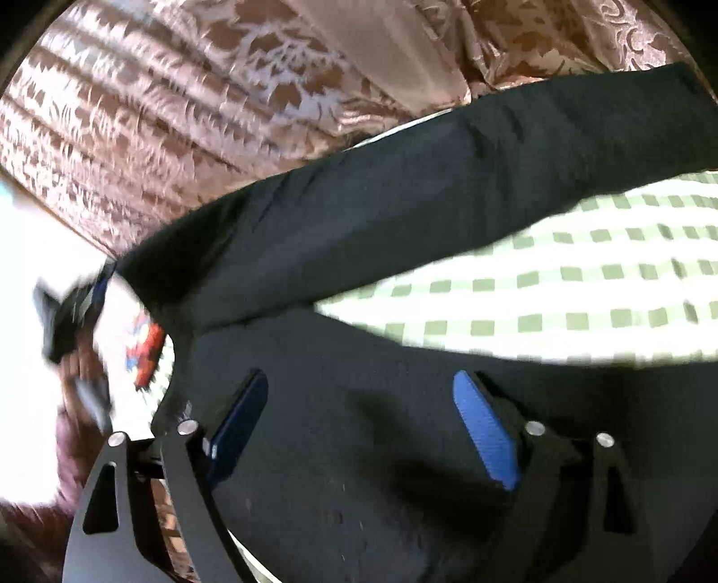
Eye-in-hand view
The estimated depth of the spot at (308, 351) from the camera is 8.2 inches.
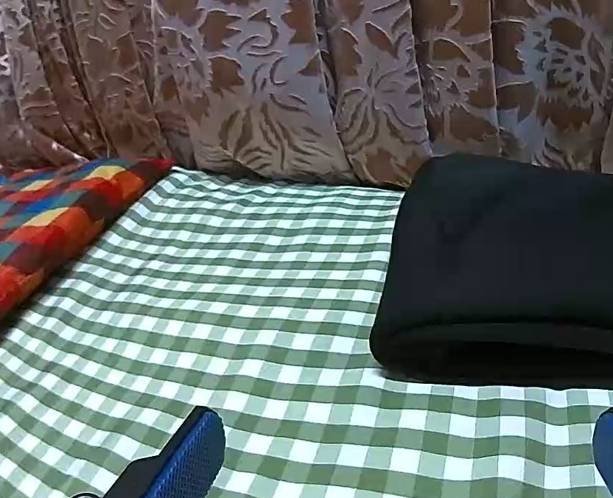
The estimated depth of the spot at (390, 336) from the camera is 9.6 inches.
